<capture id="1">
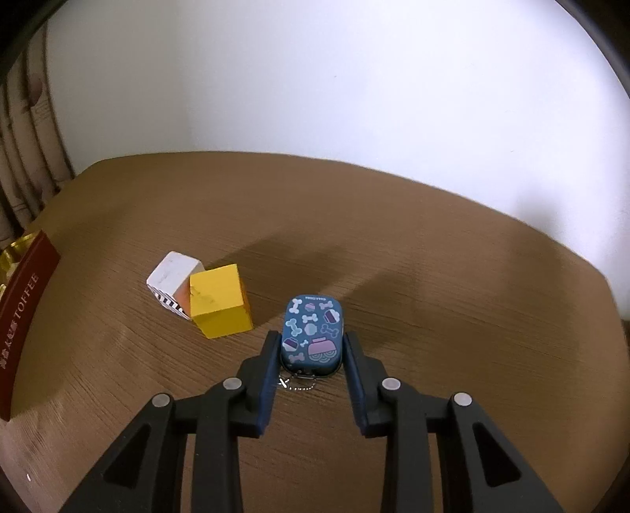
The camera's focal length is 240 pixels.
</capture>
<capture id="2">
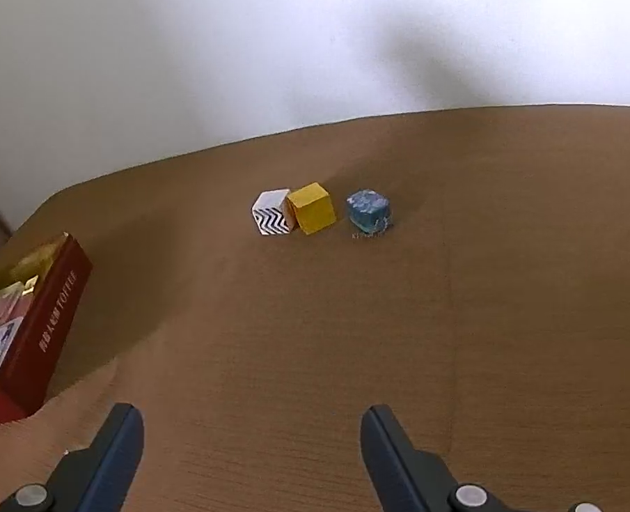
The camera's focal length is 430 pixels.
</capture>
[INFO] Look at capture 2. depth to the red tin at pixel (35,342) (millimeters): 327
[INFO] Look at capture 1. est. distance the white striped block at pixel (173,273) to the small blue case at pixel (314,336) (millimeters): 96
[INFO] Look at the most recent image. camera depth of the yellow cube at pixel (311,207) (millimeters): 385
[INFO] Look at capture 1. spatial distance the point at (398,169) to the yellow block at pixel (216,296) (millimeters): 257
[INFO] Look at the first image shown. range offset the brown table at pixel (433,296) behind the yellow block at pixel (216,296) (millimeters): 39
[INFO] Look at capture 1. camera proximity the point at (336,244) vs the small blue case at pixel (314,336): small blue case at pixel (314,336)
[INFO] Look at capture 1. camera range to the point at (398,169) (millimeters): 273
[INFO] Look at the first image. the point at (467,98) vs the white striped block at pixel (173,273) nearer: white striped block at pixel (173,273)
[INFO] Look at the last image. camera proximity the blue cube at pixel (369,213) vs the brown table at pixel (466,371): brown table
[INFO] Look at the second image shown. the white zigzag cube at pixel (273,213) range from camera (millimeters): 394
